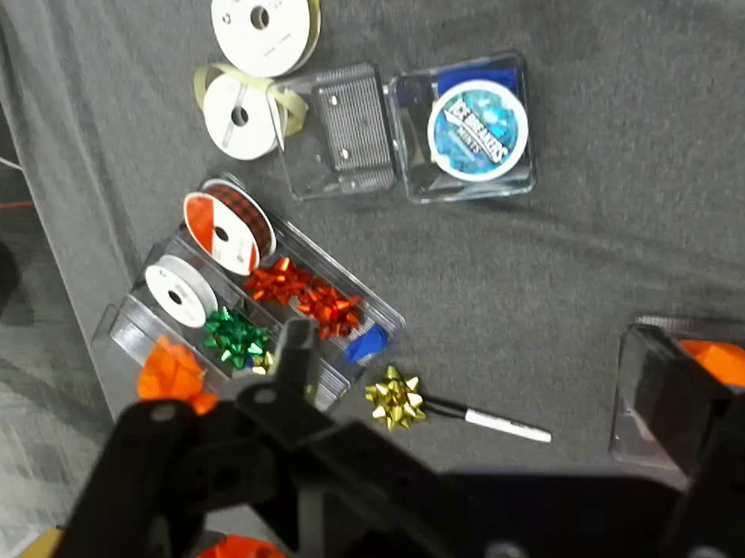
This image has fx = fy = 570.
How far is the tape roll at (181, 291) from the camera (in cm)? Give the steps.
Real size ≈ 7.4 cm
Edges: (154, 264), (206, 316)
Size in the image = √((206 - 154)² + (316 - 264)²) = 74 px
Depth = focal length · real size / size in the image = 570 · 7.4 / 74 = 57.0 cm
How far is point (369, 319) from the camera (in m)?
0.606
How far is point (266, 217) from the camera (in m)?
0.604
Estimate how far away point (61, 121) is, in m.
0.660
